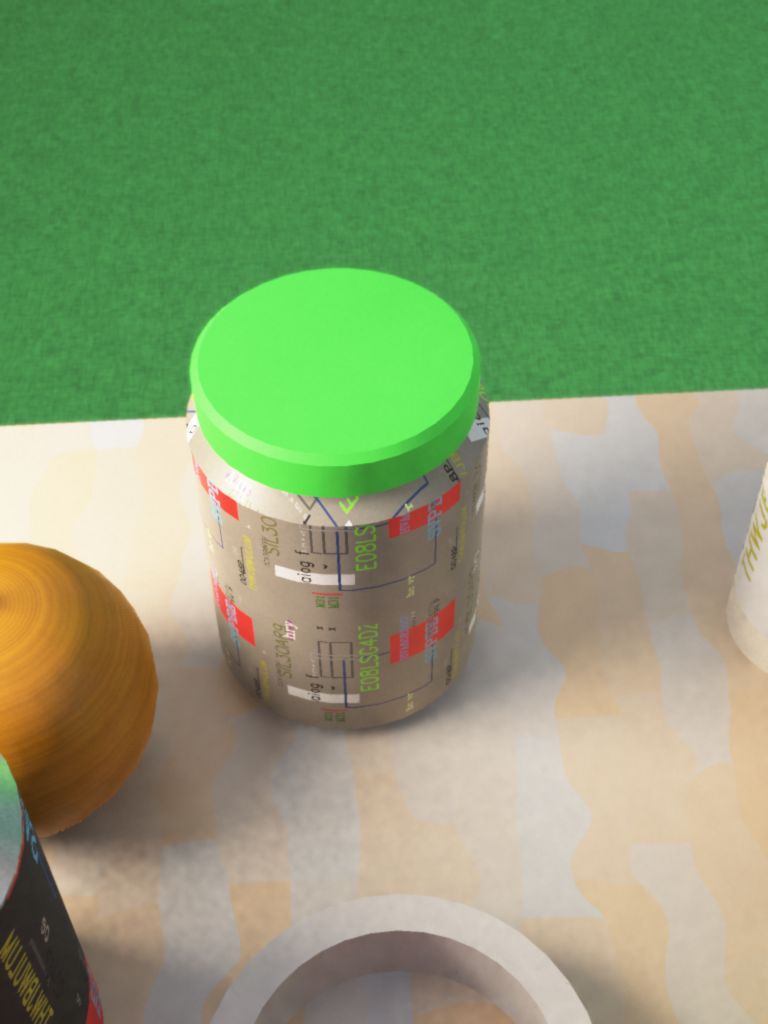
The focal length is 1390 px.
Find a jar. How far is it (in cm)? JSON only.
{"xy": [341, 492], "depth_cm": 33.6}
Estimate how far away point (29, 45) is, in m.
2.387
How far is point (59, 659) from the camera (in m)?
0.348
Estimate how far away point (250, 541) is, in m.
0.354
